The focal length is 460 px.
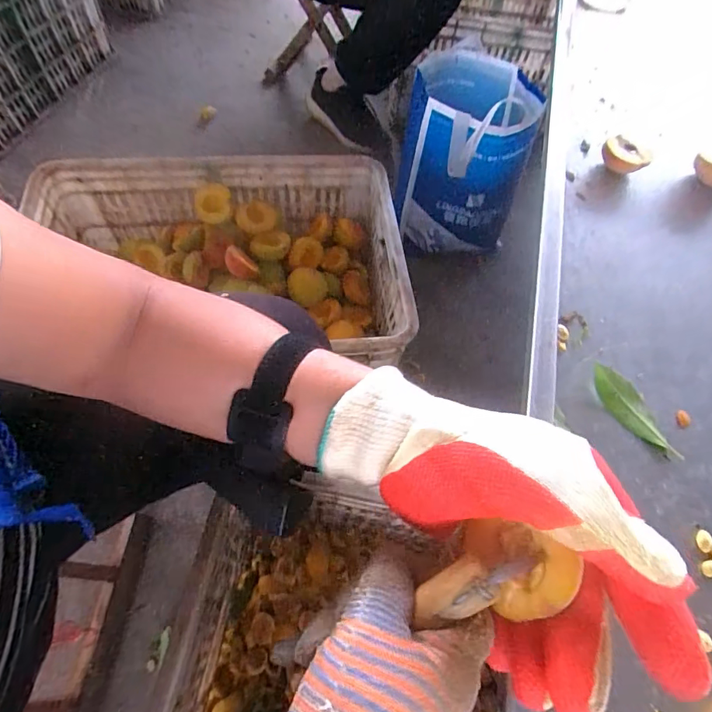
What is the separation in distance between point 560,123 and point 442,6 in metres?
0.955

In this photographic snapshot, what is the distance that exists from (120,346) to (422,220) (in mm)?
812

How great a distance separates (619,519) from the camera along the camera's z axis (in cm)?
19.2

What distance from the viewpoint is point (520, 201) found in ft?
2.952

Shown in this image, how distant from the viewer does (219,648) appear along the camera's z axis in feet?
1.910

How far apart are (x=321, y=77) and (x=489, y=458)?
4.340ft

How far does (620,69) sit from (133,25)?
1440 mm

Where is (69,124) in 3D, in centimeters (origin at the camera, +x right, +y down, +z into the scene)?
(-77.5, -62.5, 123.1)

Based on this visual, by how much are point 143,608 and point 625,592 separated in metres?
0.684

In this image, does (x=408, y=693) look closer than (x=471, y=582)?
Yes

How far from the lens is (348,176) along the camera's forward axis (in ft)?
2.516

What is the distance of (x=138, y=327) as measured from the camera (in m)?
0.265

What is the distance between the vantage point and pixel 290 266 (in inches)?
29.99

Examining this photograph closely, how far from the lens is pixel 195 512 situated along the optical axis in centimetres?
78.5

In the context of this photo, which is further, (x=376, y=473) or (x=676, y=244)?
(x=676, y=244)

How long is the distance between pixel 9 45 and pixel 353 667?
4.636ft

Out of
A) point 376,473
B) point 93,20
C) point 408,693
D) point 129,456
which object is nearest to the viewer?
point 408,693

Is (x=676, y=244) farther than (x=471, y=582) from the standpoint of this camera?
Yes

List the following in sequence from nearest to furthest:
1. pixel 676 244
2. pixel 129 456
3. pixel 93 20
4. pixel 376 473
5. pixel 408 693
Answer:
1. pixel 408 693
2. pixel 376 473
3. pixel 129 456
4. pixel 676 244
5. pixel 93 20

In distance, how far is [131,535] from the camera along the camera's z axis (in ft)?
2.268

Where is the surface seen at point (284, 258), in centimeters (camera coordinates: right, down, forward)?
(-11.8, -16.1, 75.3)

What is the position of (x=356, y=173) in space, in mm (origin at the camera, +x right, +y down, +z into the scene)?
(0, -306, 763)

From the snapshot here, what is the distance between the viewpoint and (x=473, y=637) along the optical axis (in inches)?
8.32
